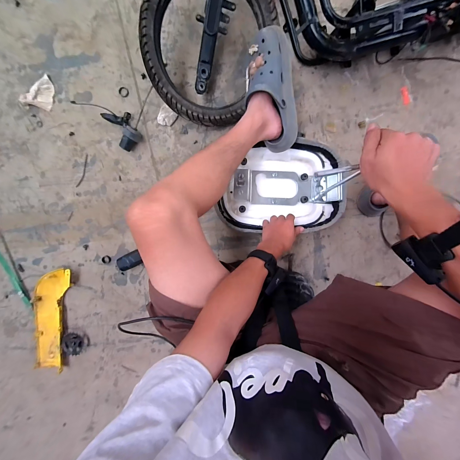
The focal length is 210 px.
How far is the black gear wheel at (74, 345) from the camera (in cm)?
74.0
